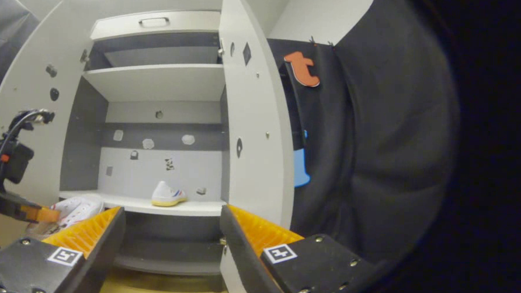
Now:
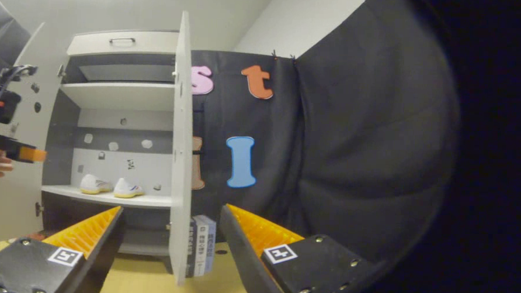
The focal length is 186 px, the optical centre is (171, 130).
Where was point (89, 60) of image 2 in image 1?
[116, 45]
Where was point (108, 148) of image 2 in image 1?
[142, 146]
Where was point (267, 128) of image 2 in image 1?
[318, 119]
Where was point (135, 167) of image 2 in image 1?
[175, 168]
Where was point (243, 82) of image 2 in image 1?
[287, 69]
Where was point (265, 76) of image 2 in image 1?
[308, 62]
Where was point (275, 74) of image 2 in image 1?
[318, 61]
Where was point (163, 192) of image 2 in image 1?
[209, 197]
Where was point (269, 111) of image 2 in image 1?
[318, 100]
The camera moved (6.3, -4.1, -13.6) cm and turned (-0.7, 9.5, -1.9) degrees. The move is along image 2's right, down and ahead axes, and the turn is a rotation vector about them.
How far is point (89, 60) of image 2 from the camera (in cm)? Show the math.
Same point in image 1: (116, 45)
Lens distortion: too large to triangulate
Depth by eye ≈ 72.9 cm
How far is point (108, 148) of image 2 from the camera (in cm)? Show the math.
Same point in image 1: (142, 146)
Lens distortion: small
Corrected for the turn = (142, 146) rotated by (0.7, -9.5, 1.9) degrees = (109, 143)
Shift in y = 143 − 148 = -5 px, too small to triangulate
Depth by eye ≈ 86.0 cm
